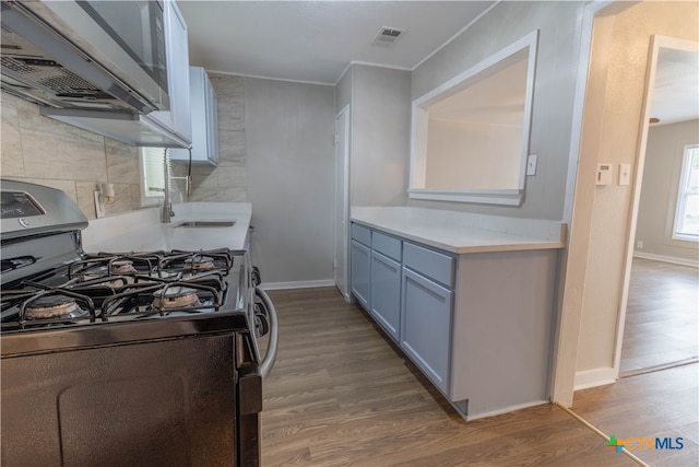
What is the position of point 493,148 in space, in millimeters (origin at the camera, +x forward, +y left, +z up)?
(5258, -2366, 1403)

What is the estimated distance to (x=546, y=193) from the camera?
1683 millimetres

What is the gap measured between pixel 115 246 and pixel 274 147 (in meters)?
2.40

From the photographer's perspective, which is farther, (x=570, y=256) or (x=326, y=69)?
(x=326, y=69)

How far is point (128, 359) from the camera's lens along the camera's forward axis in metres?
0.56

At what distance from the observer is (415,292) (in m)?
1.91

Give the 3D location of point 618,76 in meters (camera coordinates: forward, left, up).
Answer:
(1.63, -1.38, 0.80)

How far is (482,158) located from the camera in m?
5.19

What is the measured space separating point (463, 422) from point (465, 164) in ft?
13.9

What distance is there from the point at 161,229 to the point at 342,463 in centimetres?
164

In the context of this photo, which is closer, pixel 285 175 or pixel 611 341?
pixel 611 341

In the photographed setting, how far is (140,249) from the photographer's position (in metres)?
1.31

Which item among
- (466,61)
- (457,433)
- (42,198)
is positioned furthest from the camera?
(466,61)

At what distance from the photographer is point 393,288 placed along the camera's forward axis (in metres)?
2.21

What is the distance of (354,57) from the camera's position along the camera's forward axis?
2.84 meters

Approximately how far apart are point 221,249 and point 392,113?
95.1 inches

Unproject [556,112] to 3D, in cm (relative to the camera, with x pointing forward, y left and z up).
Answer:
(162, -105, 62)

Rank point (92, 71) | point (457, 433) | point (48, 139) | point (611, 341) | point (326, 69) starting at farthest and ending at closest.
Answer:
1. point (326, 69)
2. point (611, 341)
3. point (457, 433)
4. point (48, 139)
5. point (92, 71)

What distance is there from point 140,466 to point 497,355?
1560 millimetres

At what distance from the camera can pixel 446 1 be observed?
6.54ft

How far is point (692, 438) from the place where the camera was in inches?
60.3

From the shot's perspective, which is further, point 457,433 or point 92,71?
point 457,433

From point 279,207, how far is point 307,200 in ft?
1.09
